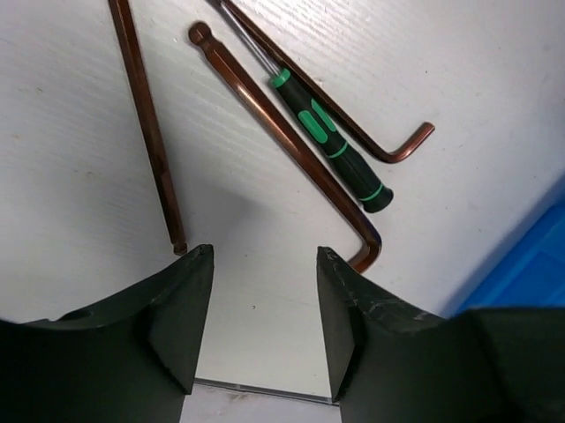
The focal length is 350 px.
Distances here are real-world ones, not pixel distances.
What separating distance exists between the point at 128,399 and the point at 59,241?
5.78 inches

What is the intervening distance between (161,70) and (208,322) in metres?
0.163

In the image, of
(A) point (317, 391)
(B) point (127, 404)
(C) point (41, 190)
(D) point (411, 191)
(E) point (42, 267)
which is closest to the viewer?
(B) point (127, 404)

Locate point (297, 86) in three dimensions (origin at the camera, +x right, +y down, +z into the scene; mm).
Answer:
(11, -61, 165)

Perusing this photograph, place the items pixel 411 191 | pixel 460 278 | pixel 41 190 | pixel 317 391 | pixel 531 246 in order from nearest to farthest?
pixel 41 190
pixel 411 191
pixel 531 246
pixel 460 278
pixel 317 391

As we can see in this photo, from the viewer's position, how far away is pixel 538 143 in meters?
0.223

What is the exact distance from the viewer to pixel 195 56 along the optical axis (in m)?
0.158

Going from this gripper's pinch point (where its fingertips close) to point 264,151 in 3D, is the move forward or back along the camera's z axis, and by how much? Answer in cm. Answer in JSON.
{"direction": "forward", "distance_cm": 3.7}

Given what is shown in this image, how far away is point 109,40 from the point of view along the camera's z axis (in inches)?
5.82

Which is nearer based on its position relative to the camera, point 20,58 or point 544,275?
point 20,58

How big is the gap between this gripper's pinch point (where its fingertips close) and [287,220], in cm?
6.5

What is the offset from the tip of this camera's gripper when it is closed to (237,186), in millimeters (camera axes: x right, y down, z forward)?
(-16, -33, 44)

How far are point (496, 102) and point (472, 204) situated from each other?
6.9cm

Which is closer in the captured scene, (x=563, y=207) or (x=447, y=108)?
(x=447, y=108)

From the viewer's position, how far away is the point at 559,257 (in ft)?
0.745

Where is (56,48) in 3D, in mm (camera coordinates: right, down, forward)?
(-93, -71, 145)

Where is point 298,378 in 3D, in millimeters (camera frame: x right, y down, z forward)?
(20, 139, 293)

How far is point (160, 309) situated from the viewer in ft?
0.278

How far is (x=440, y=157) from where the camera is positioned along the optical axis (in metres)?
0.213

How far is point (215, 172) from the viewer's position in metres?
0.187

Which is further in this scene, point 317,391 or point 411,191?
point 317,391

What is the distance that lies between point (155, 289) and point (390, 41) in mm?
160

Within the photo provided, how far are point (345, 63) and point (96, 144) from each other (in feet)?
0.423

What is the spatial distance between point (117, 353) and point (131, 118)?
0.427 ft

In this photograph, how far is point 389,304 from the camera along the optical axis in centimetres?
8.3

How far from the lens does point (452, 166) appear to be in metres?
0.218

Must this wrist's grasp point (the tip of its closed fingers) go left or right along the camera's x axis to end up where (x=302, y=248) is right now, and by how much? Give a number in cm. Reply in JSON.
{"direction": "right", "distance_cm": 2.3}
